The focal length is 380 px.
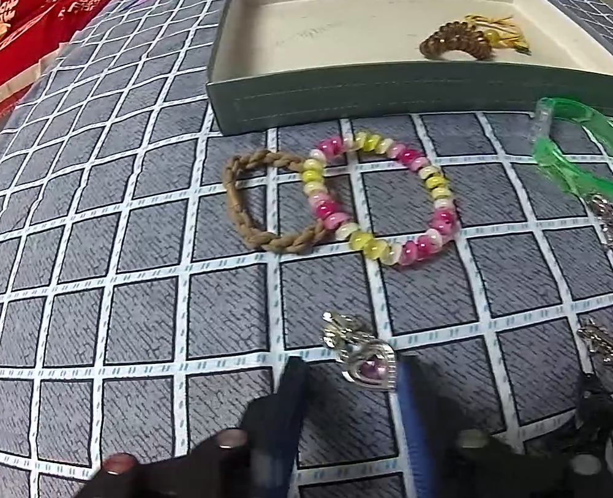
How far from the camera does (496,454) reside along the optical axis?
0.065 m

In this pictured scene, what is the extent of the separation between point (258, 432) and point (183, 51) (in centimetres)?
29.8

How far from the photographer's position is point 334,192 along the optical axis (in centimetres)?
17.0

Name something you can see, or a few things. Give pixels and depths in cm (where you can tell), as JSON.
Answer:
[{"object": "brown coiled bracelet", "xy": [456, 39]}, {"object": "pink-yellow bead bracelet", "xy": [385, 198]}, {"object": "green tray", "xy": [428, 100], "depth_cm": 18.9}, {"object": "green bangle", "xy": [591, 155]}, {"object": "braided brown bracelet", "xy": [250, 207]}, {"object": "silver heart pendant", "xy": [366, 358], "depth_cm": 12.9}]

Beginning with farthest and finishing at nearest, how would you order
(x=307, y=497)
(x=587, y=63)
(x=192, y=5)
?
(x=192, y=5) > (x=587, y=63) > (x=307, y=497)

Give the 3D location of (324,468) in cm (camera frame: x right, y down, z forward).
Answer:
(0.4, 7.2, 11.0)

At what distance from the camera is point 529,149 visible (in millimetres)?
177

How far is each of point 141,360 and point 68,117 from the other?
0.737 ft

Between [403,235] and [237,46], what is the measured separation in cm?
19.3

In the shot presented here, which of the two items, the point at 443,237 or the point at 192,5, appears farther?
the point at 192,5

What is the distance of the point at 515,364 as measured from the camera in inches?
4.70

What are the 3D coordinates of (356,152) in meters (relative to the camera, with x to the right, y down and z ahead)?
(0.024, -0.048, 0.182)

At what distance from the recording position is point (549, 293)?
0.431 ft

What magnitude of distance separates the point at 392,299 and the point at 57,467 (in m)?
0.159

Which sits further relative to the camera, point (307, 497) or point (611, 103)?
point (611, 103)

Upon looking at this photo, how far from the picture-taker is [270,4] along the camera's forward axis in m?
0.308

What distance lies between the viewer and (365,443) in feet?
0.367

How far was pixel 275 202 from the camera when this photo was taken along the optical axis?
17.1 centimetres
